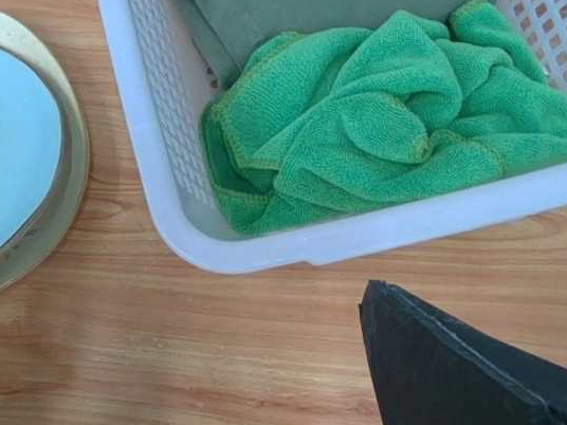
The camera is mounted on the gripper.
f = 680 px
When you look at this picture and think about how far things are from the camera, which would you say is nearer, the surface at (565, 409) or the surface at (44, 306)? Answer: The surface at (565, 409).
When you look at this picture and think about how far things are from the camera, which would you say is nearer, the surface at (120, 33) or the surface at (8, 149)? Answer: The surface at (120, 33).
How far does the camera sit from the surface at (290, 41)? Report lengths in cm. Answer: The surface at (290, 41) sits about 37.9 cm away.
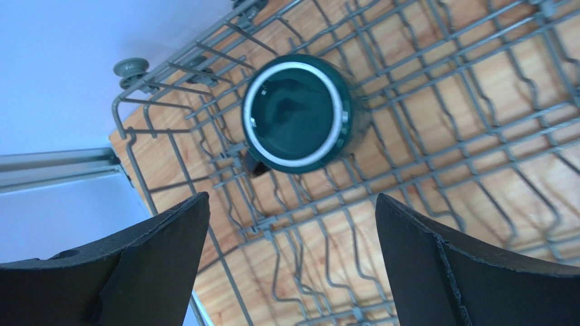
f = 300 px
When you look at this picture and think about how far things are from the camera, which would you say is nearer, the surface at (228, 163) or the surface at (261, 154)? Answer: The surface at (261, 154).
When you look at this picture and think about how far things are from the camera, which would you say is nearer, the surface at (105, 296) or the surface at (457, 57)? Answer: The surface at (105, 296).
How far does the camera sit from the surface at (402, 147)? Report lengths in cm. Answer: The surface at (402, 147) sits about 26.7 cm away.
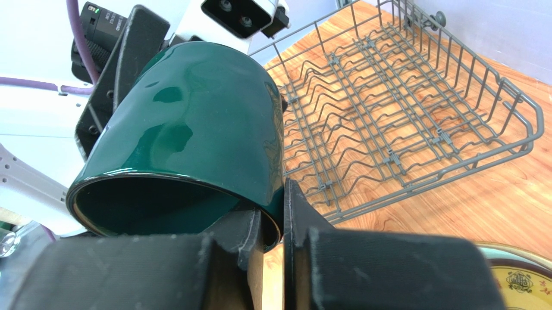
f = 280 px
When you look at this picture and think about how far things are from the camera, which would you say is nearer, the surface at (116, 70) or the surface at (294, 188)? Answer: The surface at (294, 188).
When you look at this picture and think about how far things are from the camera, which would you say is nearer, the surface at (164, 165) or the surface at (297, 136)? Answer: The surface at (164, 165).
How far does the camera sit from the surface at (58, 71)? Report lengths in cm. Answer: The surface at (58, 71) sits about 62.9 cm away.
